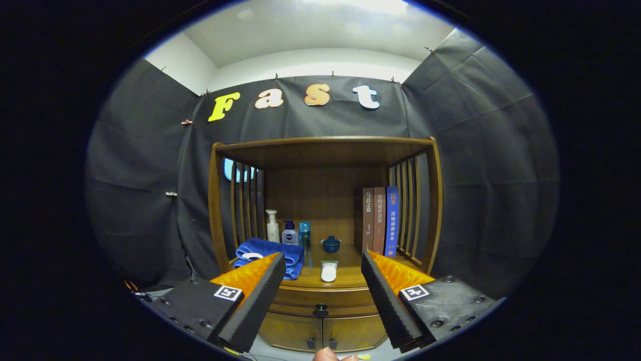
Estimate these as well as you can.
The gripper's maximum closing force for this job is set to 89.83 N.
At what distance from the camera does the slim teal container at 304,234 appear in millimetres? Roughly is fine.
Approximately 521 mm.

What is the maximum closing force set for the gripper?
The maximum closing force is set to 89.83 N.

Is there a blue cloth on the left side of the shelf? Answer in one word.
Yes

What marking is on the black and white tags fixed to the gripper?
A blocky square symbol

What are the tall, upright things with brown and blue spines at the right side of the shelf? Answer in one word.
Books

